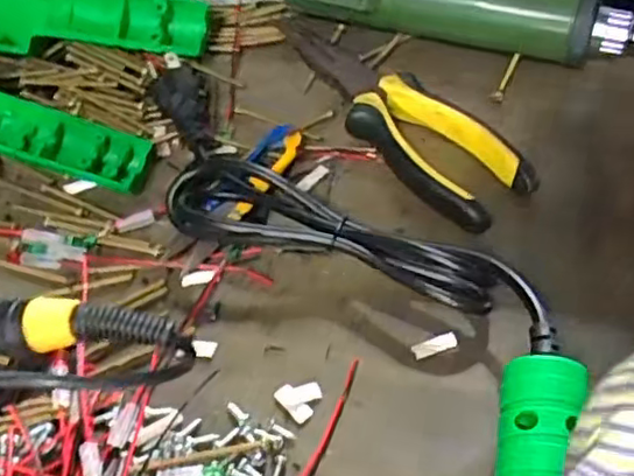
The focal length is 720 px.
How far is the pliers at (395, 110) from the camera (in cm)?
39.8
